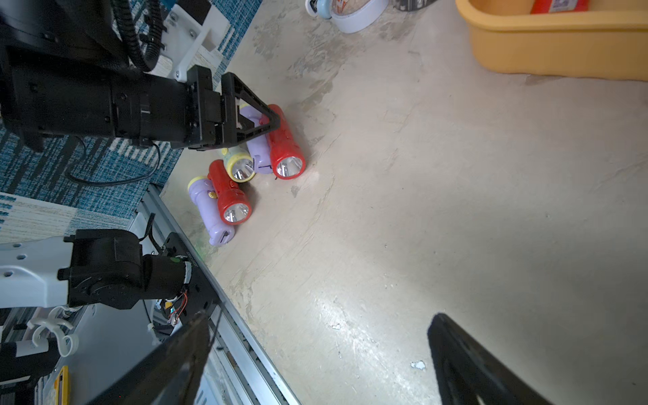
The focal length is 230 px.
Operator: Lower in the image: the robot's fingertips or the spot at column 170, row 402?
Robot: the spot at column 170, row 402
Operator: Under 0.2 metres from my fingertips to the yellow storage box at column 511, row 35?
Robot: nope
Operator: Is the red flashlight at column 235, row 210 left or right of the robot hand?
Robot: left
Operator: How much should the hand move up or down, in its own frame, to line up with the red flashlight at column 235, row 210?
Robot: 0.075 metres down
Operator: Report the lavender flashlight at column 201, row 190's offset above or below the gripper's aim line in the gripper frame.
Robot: 0.071 metres down
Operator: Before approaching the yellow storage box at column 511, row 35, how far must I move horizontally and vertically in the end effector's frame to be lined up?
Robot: 0.148 metres to the right; 0.116 metres up
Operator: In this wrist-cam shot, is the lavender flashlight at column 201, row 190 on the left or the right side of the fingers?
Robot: left
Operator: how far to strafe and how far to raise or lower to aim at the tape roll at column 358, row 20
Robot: 0.054 metres to the right; 0.160 metres up
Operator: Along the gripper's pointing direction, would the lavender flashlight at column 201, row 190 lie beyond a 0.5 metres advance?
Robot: nope
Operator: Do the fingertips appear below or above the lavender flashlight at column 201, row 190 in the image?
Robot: below
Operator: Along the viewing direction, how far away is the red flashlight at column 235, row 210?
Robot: 0.339 metres
